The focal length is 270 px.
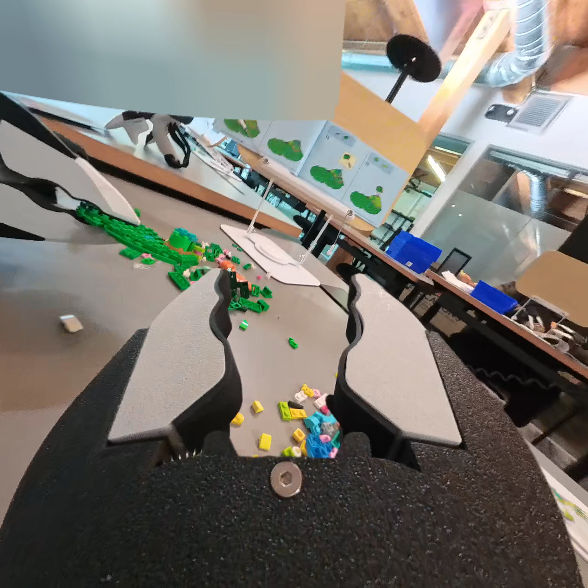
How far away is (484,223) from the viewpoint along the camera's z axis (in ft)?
11.181

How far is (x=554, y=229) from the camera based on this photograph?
2.976m

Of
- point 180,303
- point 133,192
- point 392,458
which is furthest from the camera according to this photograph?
point 133,192

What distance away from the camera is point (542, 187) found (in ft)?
10.699

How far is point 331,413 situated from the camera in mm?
257

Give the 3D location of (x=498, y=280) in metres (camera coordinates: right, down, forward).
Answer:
(2.411, -0.156, 3.231)

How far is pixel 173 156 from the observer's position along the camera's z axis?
609 mm

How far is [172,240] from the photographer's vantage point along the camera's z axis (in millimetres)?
210

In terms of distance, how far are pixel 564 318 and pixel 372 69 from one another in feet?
13.768

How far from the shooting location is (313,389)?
27.6cm

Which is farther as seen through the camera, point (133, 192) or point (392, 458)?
point (133, 192)

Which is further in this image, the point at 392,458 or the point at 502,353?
the point at 502,353

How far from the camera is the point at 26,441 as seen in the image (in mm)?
128

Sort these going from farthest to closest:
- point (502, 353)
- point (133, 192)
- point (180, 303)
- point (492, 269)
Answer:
point (492, 269) → point (502, 353) → point (133, 192) → point (180, 303)

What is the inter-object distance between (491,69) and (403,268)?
2.521m

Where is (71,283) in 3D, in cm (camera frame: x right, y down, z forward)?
(-19.4, -0.9, 22.9)

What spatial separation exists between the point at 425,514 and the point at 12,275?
29.3cm

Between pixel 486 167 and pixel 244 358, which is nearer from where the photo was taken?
pixel 244 358

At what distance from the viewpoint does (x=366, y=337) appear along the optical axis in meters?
0.088

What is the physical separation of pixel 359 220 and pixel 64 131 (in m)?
0.537

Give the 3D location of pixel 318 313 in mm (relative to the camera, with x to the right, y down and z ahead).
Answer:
(42, 36, 468)

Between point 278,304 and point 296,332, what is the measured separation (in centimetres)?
6.5
